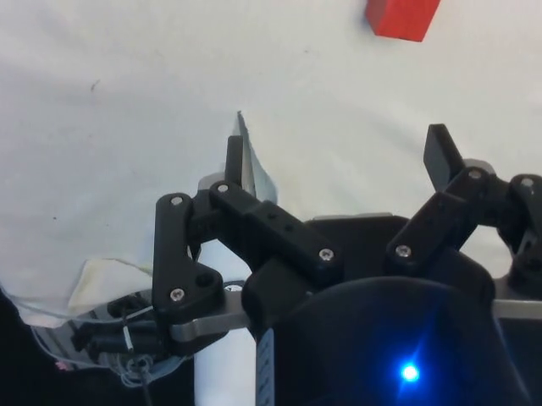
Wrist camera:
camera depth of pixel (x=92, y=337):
84.2 centimeters
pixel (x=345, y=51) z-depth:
55.0 centimeters
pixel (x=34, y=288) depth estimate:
76.7 centimeters
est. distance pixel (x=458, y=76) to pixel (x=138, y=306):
56.1 centimeters
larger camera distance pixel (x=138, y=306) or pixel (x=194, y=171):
Pixel (x=138, y=306)
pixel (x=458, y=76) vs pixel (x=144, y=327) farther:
Pixel (x=144, y=327)
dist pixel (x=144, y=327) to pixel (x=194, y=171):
32.5 centimeters
